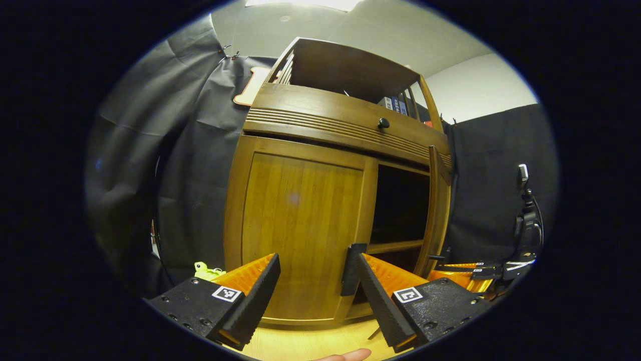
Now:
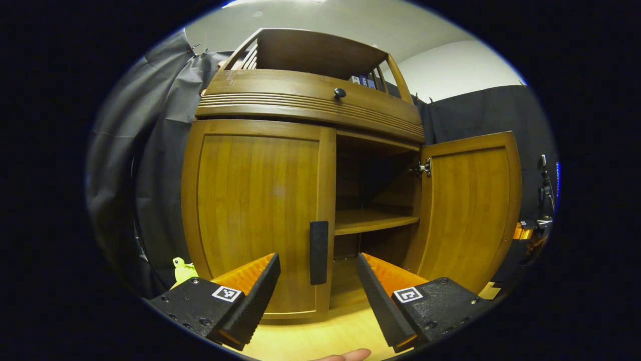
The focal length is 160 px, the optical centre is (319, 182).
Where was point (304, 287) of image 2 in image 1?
[330, 298]
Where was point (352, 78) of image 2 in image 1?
[385, 99]
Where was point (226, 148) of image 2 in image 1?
[276, 169]
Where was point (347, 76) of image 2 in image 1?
[379, 97]
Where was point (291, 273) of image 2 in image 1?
[323, 285]
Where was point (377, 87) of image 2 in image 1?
[408, 110]
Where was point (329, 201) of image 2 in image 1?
[367, 225]
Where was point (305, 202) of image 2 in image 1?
[346, 225]
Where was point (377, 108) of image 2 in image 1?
[413, 138]
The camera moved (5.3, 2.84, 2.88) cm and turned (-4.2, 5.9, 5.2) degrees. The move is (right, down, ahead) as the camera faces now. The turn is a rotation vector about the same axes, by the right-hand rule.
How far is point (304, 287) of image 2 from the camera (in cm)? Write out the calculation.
Match in image 1: (330, 298)
Lens distortion: too large to triangulate
Depth by eye ≈ 27.0 cm
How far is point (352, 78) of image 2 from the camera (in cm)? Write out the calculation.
Match in image 1: (385, 99)
Lens distortion: too large to triangulate
Depth by eye ≈ 55.4 cm
